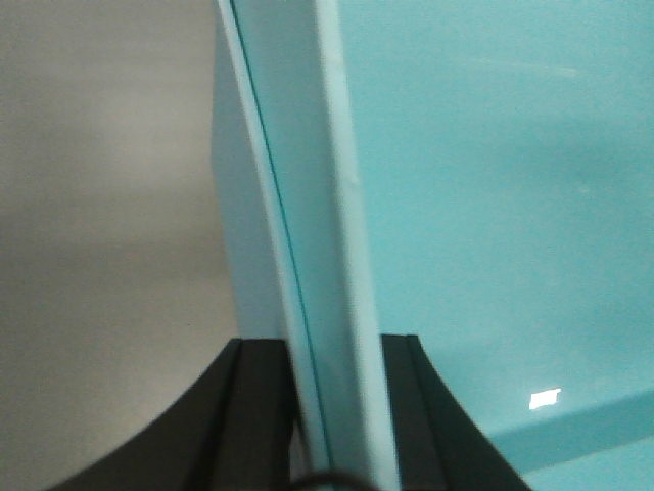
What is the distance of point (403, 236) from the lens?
18.9cm

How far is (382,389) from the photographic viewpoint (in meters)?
0.072

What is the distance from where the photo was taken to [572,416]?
8.18 inches

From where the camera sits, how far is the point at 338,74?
0.080 metres

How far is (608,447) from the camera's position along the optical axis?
213 mm

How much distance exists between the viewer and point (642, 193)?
0.786 feet

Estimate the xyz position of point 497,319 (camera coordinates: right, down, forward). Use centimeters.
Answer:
(7.0, 3.7, 19.5)

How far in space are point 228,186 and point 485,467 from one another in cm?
15.1

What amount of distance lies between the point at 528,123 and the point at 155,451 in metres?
0.195

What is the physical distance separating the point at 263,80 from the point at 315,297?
0.052 m

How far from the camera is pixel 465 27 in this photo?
20.7 cm

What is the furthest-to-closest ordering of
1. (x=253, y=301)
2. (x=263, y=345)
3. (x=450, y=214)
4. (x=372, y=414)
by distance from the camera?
(x=450, y=214) > (x=253, y=301) > (x=263, y=345) > (x=372, y=414)

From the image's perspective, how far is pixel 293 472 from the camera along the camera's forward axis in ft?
0.336

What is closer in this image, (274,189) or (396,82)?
(274,189)

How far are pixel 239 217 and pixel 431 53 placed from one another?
10.2 cm

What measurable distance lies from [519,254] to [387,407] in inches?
5.87

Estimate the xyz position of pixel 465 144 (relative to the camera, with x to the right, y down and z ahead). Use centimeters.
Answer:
(5.9, -3.1, 19.9)

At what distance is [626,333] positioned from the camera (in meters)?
0.222

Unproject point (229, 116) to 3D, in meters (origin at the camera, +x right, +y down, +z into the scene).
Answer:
(-0.026, -0.032, 0.153)

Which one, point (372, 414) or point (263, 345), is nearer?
point (372, 414)

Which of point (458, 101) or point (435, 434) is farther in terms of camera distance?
point (458, 101)

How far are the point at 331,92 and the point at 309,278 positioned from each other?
0.034m

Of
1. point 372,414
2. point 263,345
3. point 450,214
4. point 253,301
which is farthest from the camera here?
point 450,214
